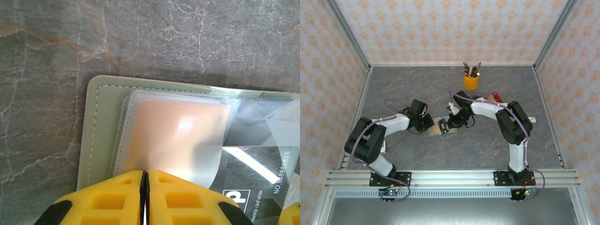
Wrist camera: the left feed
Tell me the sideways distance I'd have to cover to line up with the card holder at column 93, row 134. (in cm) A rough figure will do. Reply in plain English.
About 2 centimeters to the left, I think.
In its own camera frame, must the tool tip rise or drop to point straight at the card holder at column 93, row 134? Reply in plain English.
The gripper should go up.
